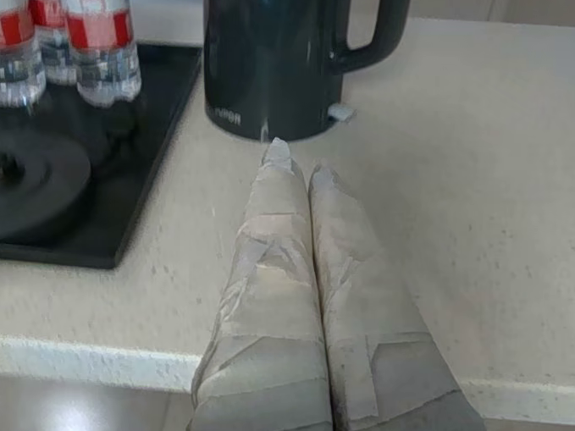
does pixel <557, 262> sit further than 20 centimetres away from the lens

yes

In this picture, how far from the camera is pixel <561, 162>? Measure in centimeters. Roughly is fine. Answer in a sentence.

The depth at pixel <561, 162> is 51 centimetres.

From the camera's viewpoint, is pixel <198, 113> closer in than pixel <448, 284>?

no

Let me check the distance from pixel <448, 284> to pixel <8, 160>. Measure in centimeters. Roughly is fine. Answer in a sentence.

The estimated distance from pixel <8, 160> to pixel <448, 284> is 34 centimetres.

